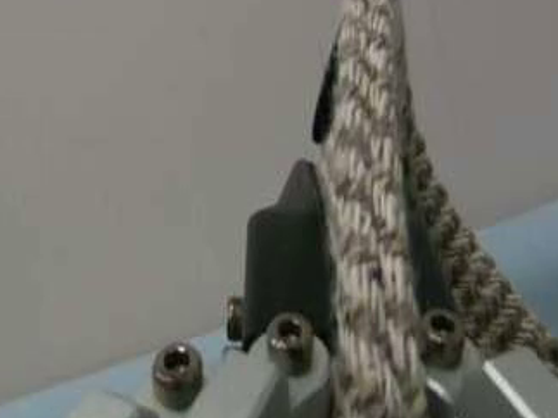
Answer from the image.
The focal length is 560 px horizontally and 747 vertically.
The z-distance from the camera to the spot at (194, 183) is 28.0 in.
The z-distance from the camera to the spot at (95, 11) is 27.1 in.
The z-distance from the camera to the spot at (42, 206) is 28.6 in.
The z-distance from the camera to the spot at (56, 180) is 28.4 in.
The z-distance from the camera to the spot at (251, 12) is 26.8 in.
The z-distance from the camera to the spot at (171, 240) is 28.4 in.
